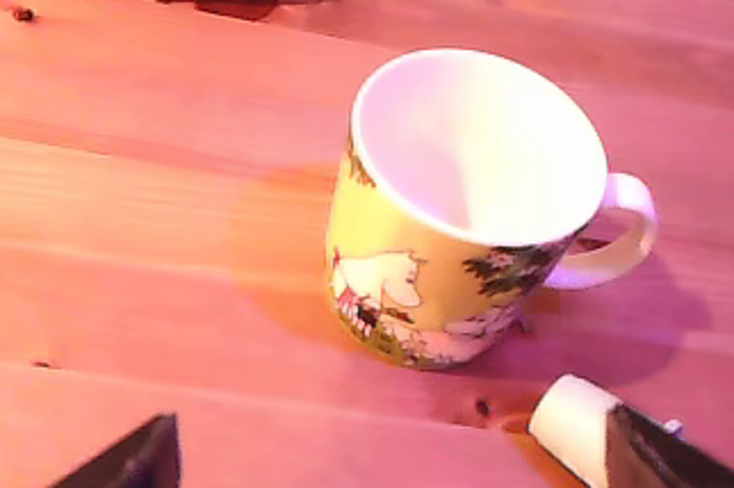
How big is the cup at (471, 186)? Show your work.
True span ≈ 9.7 cm
Edge pixels: (329, 266), (588, 121)
Apparent span = √((588 - 329)² + (266 - 121)²) = 297 px
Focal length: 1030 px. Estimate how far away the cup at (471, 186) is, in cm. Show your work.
Distance from the camera = focal length · true span / apparent span = 1030 · 9.7 / 297 = 33.6 cm
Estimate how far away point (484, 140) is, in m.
0.362
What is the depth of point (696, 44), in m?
0.514
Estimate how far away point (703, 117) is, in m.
0.479
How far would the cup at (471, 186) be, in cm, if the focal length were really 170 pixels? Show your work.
Distance from the camera = focal length · true span / apparent span = 170 · 9.7 / 297 = 5.6 cm
